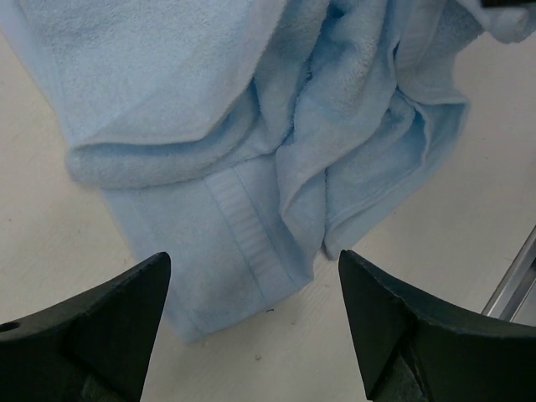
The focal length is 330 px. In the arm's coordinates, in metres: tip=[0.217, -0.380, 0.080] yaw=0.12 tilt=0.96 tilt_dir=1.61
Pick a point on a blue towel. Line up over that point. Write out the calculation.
Blue towel: pixel (249, 133)
Going straight down, the gripper lands at: (247, 252)
Error right in the picture ≈ 0.001 m
Error up in the picture ≈ 0.080 m
Picture right, in the arm's axes = (cos(yaw), sin(yaw)) = (cos(0.12), sin(0.12)) = (0.993, 0.120)
Picture up, in the arm's axes = (-sin(yaw), cos(yaw)) = (-0.120, 0.993)
Move = error right × picture right + error up × picture up = 0.001 × (0.993, 0.120) + 0.080 × (-0.120, 0.993) = (-0.009, 0.080) m
New position = tip + move = (0.217, -0.380) + (-0.009, 0.080) = (0.208, -0.300) m
Distance to move = √((-0.009)² + 0.080²) = 0.081 m
Lined up before the move (within 0.02 m)? 0.081 ≥ 0.02, so no
